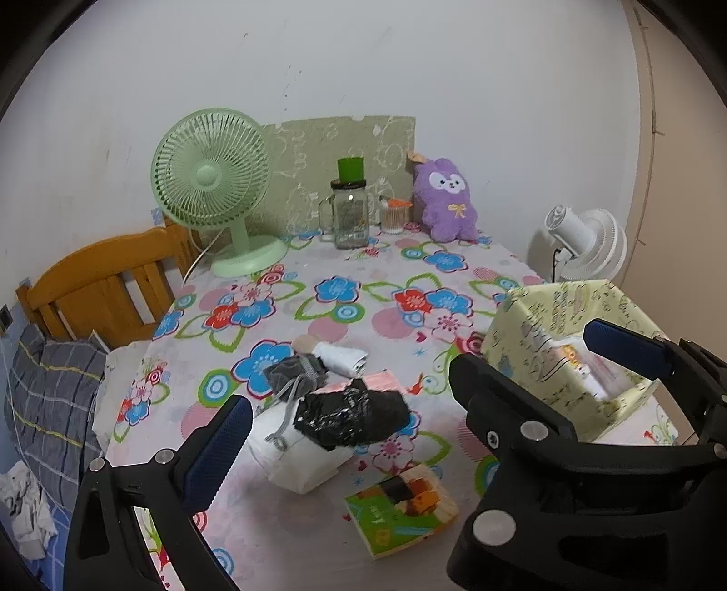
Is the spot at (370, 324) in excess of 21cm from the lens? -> Yes
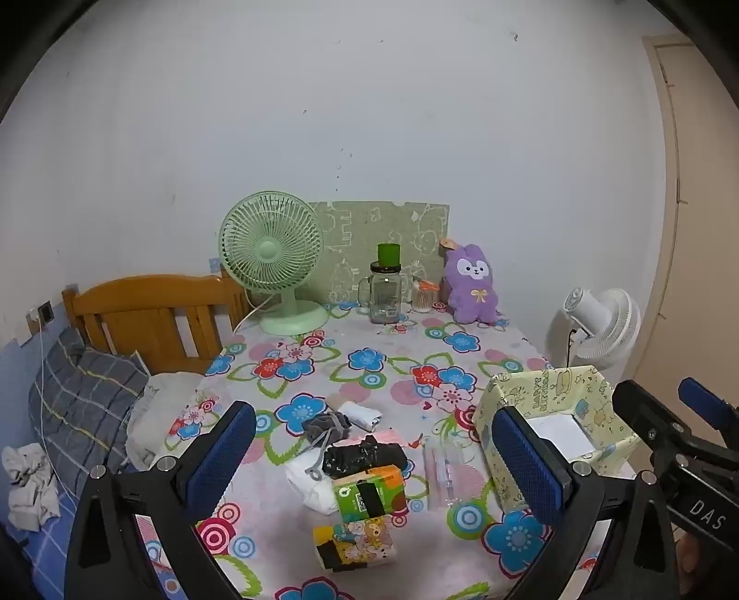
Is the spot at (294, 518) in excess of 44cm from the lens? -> No
